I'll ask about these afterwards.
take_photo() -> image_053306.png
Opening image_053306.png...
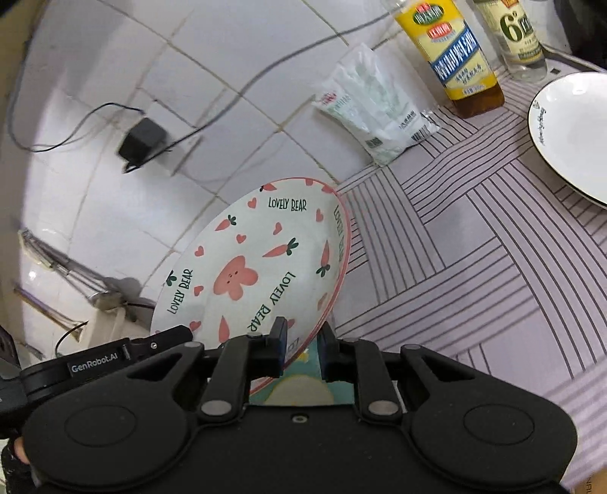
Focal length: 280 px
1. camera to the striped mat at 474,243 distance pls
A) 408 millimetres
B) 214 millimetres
B
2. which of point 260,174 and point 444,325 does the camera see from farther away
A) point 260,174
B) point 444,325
A
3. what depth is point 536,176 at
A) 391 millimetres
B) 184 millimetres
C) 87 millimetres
B
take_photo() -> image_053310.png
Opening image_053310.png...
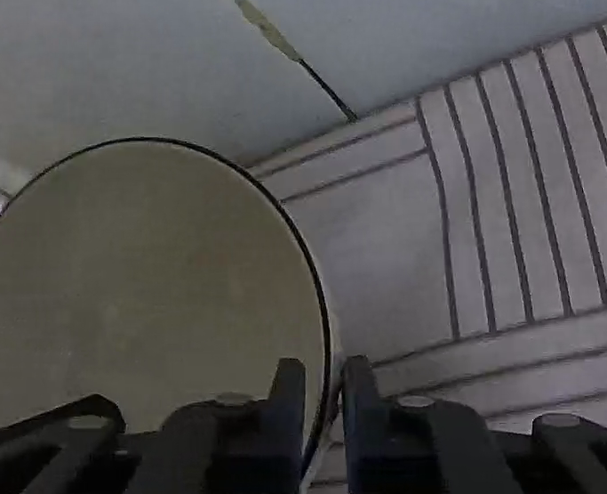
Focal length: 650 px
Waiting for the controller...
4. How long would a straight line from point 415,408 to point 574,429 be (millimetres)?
25 millimetres
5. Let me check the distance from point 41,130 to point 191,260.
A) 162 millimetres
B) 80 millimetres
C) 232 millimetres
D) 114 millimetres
D
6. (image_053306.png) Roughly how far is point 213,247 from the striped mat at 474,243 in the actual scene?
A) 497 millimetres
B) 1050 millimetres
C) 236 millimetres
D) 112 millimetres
C
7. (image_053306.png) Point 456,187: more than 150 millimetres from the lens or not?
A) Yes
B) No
A
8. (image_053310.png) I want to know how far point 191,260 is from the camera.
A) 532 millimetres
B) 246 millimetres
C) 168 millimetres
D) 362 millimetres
C
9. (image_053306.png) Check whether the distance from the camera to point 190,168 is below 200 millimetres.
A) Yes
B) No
B
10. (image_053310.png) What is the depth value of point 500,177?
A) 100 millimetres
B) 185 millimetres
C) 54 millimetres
B
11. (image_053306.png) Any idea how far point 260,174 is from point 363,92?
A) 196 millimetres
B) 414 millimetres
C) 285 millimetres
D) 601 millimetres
A
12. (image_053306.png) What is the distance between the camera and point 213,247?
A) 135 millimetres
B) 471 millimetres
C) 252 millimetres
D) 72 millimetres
C
